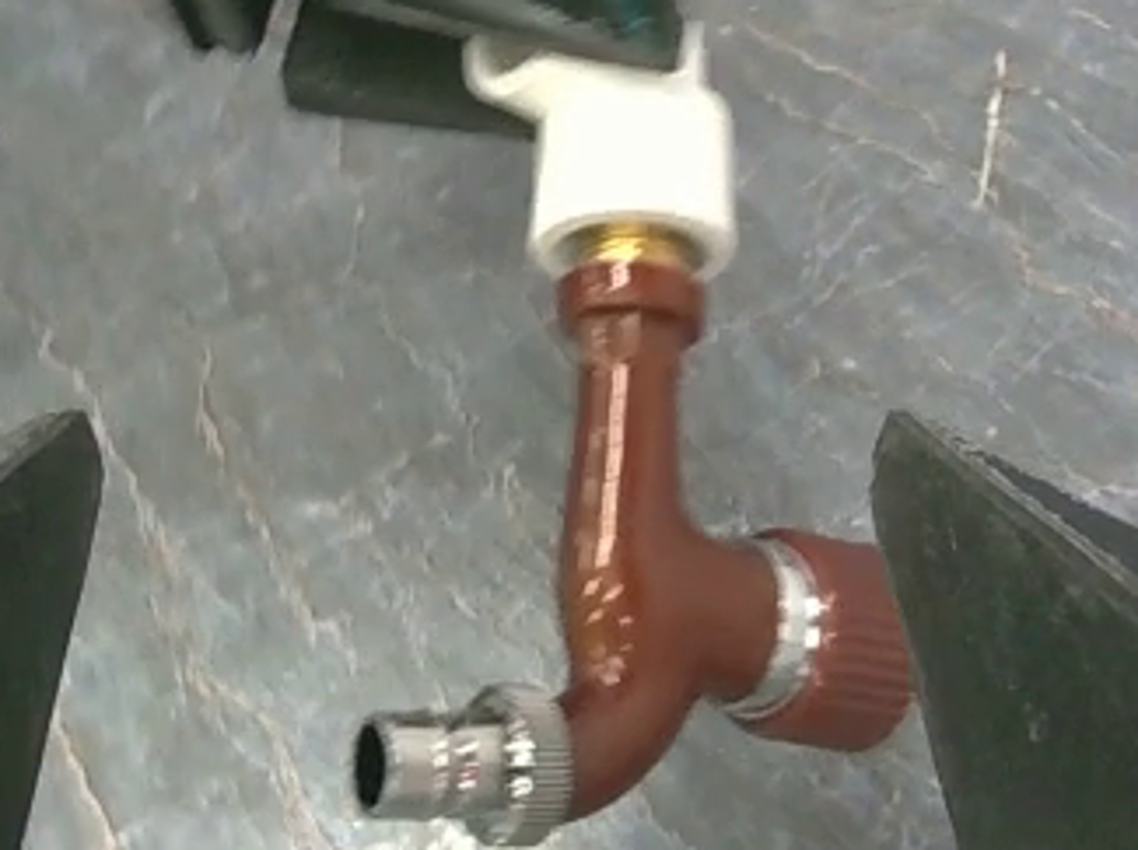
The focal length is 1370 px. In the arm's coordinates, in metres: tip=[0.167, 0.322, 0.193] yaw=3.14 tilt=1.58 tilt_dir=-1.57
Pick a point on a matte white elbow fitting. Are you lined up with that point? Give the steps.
Matte white elbow fitting: at (635, 145)
Spot straight below the gripper: (516, 698)
Error right in the image ≈ 0.023 m
Error up in the image ≈ 0.091 m
Image right, in the arm's axes = (cos(yaw), sin(yaw)) = (cos(3.14), sin(3.14)) = (-1.000, 0.002)
Image up, in the arm's axes = (-sin(yaw), cos(yaw)) = (-0.002, -1.000)
Move = error right × image right + error up × image up = 0.023 × (-1.000, 0.002) + 0.091 × (-0.002, -1.000) = (-0.023, -0.091) m
Target = tip + move = (0.167, 0.322) + (-0.023, -0.091) = (0.144, 0.231) m
Distance to move = √((-0.023)² + (-0.091)²) = 0.094 m
Lined up (within 0.02 m)? 0.094 ≥ 0.02, so no
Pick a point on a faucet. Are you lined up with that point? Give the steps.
Faucet: at (768, 627)
Spot straight below the gripper: (516, 698)
Error right in the image ≈ 0.040 m
Error up in the image ≈ 0.016 m
Image right, in the arm's axes = (cos(yaw), sin(yaw)) = (cos(3.14), sin(3.14)) = (-1.000, 0.002)
Image up, in the arm's axes = (-sin(yaw), cos(yaw)) = (-0.002, -1.000)
Move = error right × image right + error up × image up = 0.040 × (-1.000, 0.002) + 0.016 × (-0.002, -1.000) = (-0.040, -0.016) m
Target = tip + move = (0.167, 0.322) + (-0.040, -0.016) = (0.127, 0.306) m
Distance to move = √((-0.040)² + (-0.016)²) = 0.043 m
Lined up (within 0.02 m)? 0.043 ≥ 0.02, so no
